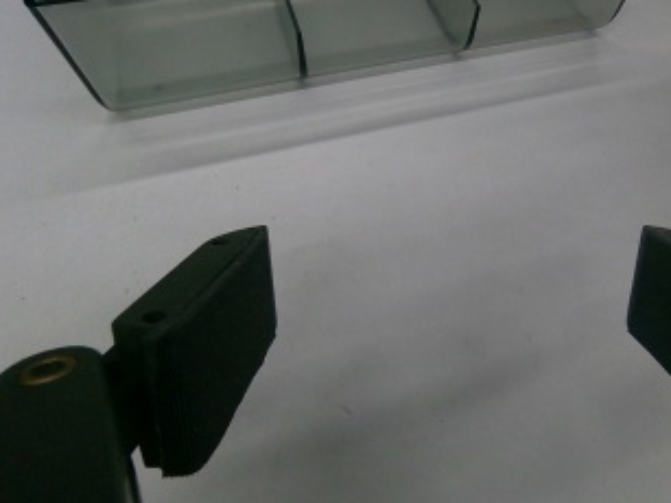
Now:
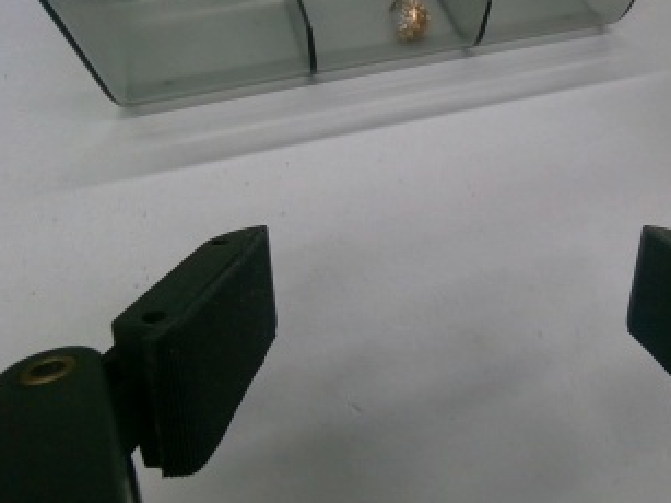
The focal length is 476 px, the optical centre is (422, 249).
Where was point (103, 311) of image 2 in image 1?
[95, 315]
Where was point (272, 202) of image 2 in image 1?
[262, 206]
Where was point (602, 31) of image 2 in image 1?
[590, 35]
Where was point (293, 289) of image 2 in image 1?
[284, 293]
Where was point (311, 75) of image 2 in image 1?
[301, 79]
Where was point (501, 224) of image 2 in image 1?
[491, 226]
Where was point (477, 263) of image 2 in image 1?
[467, 266]
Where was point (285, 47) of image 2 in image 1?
[275, 51]
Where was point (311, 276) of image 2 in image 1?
[302, 280]
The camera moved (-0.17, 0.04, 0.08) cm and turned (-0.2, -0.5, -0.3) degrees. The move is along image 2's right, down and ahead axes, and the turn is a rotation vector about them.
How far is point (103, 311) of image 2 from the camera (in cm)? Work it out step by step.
Match in image 1: (95, 315)
Lens distortion: small
Without the rotation = (95, 315) rotated by (0.2, 0.5, 0.3) degrees = (101, 311)
Parallax in x = 101 - 103 = -2 px, too small to triangulate
Depth ~ 12.3 cm
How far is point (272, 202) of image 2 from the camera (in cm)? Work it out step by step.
Match in image 1: (262, 206)
Lens distortion: small
Without the rotation = (262, 206) rotated by (0.2, 0.5, 0.3) degrees = (267, 204)
Parallax in x = 267 - 272 = -5 px, too small to triangulate
Depth ~ 14.2 cm
